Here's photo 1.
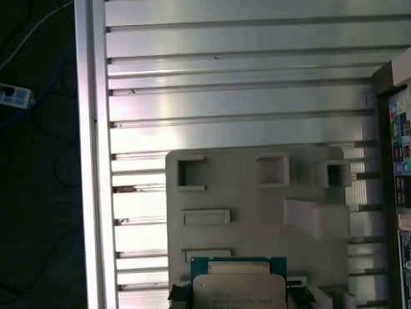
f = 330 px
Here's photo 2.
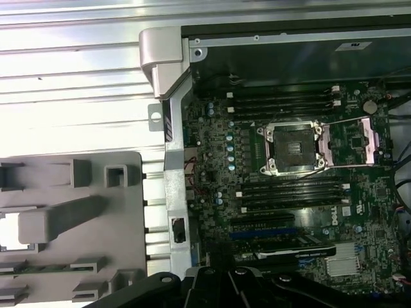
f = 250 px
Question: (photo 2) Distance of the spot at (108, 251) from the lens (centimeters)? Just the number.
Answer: 36.3

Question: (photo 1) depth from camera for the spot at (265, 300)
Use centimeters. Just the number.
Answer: 14.0

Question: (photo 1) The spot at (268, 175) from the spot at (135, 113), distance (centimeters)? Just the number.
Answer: 17.9

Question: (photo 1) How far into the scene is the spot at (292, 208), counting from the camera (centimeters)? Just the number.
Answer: 36.5

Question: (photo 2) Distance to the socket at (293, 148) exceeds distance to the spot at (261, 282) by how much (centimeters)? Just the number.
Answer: 24.9

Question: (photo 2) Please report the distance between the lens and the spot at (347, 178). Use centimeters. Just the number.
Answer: 36.1

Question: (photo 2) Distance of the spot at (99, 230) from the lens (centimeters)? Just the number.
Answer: 36.3

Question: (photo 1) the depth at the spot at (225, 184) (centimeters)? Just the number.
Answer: 39.6

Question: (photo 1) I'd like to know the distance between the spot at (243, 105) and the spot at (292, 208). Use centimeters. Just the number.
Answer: 13.8

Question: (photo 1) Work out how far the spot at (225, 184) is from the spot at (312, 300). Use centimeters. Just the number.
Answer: 26.8

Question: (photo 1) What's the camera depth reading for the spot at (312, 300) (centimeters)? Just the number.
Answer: 13.0

